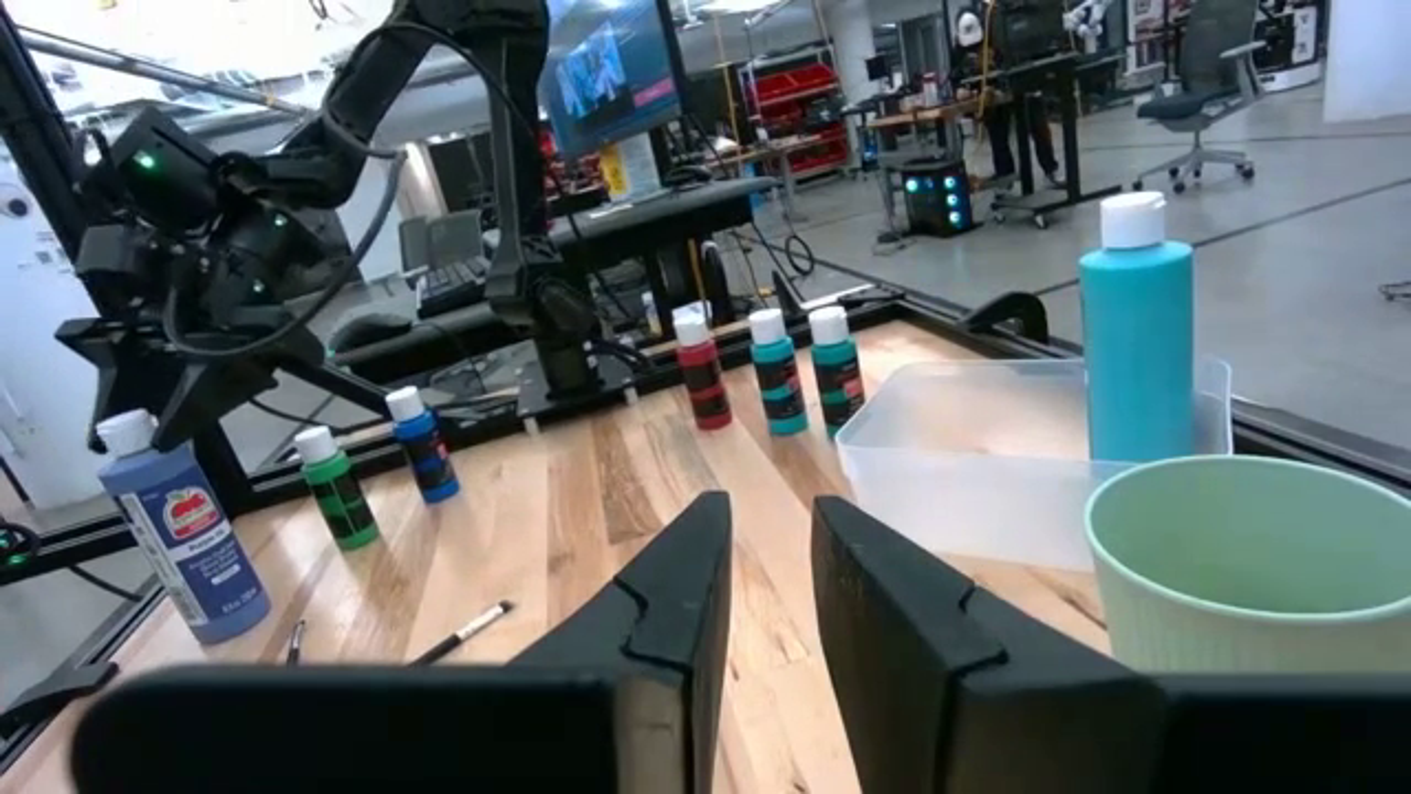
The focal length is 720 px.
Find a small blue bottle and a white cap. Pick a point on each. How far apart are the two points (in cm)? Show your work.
Small blue bottle: pixel (772, 351), depth ~ 57.8 cm
White cap: pixel (1134, 210), depth ~ 31.4 cm
Difference in the image plane ~ 14.3 cm
Depth difference = 57.8 - 31.4 = 26.4 cm
Straight-line distance = sqrt(difference in the image plane**2 + depth difference**2) = sqrt(14.3**2 + 26.4**2) = 30.0 cm
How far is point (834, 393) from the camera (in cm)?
55.5
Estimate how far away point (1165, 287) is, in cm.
31.1
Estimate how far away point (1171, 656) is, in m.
0.20
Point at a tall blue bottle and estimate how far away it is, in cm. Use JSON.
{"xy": [1134, 274], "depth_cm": 30.9}
